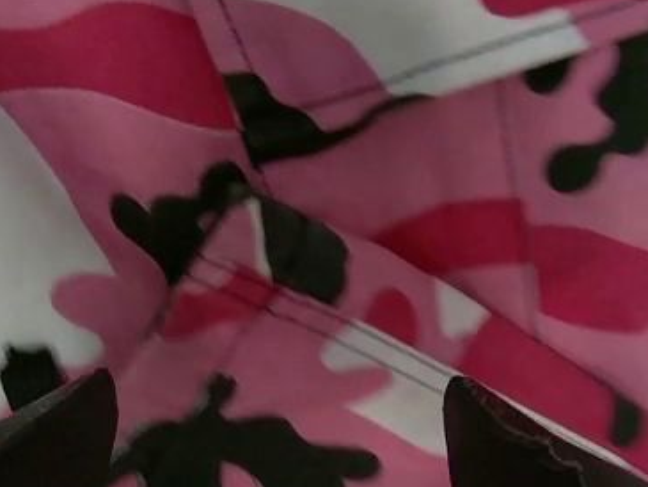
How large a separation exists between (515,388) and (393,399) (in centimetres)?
3.6

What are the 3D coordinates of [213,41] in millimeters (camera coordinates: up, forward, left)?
(51, 182, 28)

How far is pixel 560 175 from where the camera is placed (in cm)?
19.3

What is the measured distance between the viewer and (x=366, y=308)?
0.193m

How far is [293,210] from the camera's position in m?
0.194

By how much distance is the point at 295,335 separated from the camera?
0.191 metres

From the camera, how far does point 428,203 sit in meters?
0.197

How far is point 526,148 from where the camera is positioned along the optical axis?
0.192 m

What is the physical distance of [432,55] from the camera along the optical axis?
0.596ft

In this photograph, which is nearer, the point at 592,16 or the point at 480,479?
the point at 480,479

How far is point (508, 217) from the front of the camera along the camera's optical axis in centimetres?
19.8

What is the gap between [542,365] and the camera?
203mm

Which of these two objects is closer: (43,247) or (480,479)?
(480,479)

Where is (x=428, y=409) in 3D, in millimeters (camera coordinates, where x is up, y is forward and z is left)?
(-47, 196, -30)

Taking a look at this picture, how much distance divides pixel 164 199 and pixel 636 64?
0.129 metres

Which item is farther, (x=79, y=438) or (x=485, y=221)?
(x=485, y=221)

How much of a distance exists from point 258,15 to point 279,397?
10.0 cm

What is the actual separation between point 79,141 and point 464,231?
0.353ft

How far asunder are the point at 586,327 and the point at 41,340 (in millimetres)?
154

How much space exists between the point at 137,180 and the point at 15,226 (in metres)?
0.034

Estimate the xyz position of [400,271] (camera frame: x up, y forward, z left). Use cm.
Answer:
(-0.8, 19.6, -2.1)
